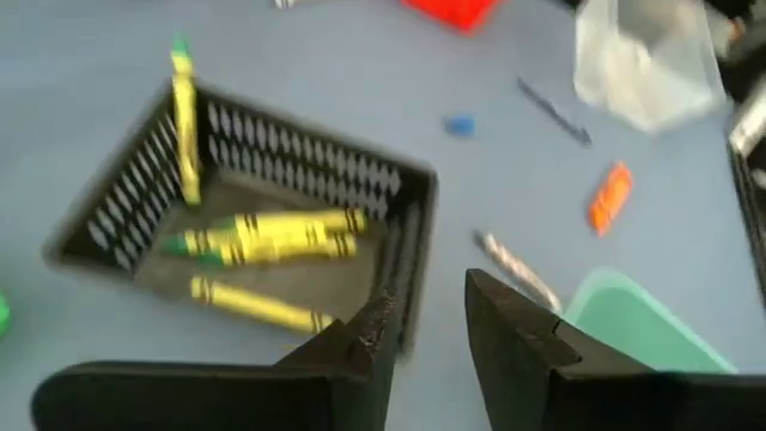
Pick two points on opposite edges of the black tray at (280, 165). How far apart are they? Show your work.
Real size ≈ 15.3 cm
Edge pixels: (108, 168), (425, 265)
Size in pixels = √((425 − 108)² + (265 − 168)²) = 332 px
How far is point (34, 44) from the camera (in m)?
0.246
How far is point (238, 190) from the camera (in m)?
0.240
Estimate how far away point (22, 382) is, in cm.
17.0
